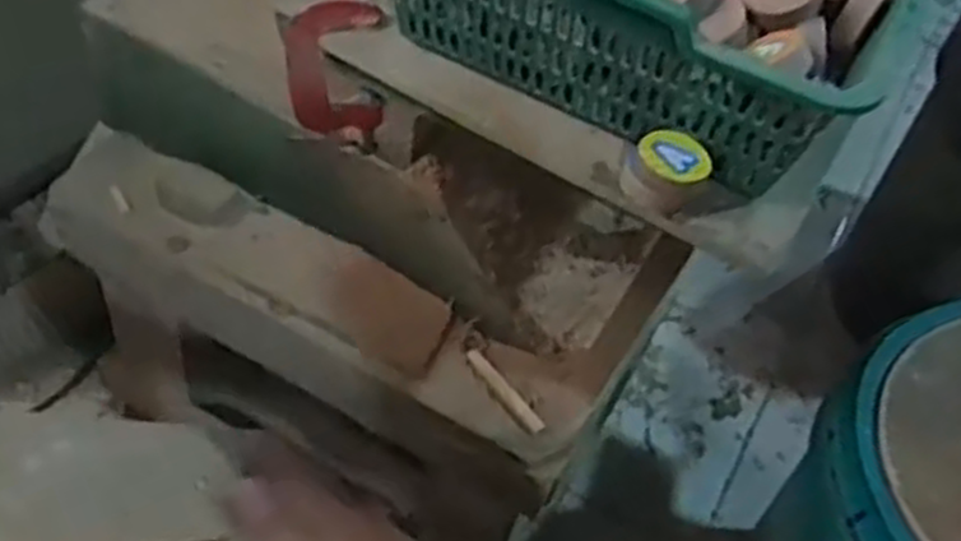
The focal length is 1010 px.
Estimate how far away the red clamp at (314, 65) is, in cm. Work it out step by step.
Edge pixels: (344, 0), (344, 143)
Physical span ≈ 7.4 cm
Span in the image = 143 − 0 = 143 px
Distance = focal length × physical span / span in the image = 1010 × 7.4 / 143 = 52.3 cm
